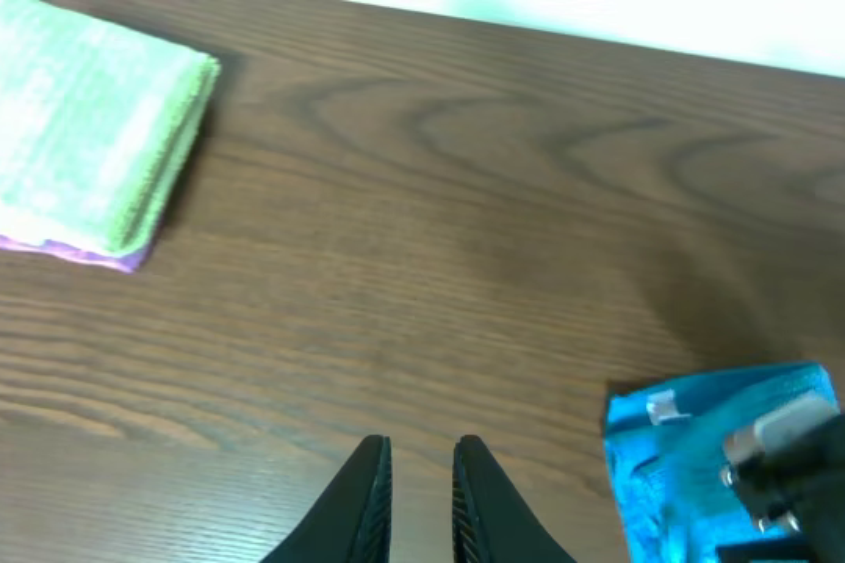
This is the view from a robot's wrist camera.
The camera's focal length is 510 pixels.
Prompt: What do the fingertips have to move, sideways, up/down and forward/back, to reach the cloth @ [55, 132]?
Response: 21.7 cm to the left, 2.1 cm up, 23.8 cm forward

